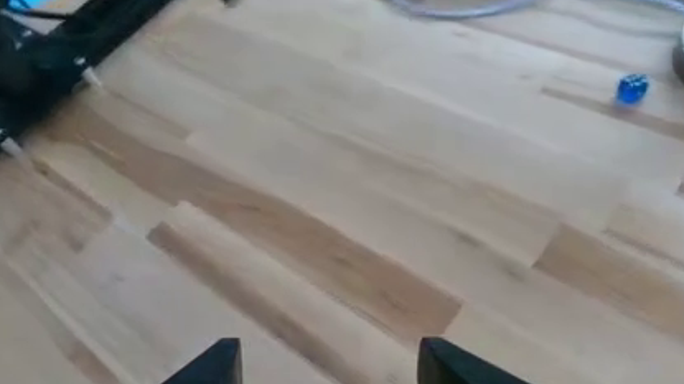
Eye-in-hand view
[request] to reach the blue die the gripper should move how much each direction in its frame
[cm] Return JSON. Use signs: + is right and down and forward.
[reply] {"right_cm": 22.8, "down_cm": -4.4, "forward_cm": 29.3}
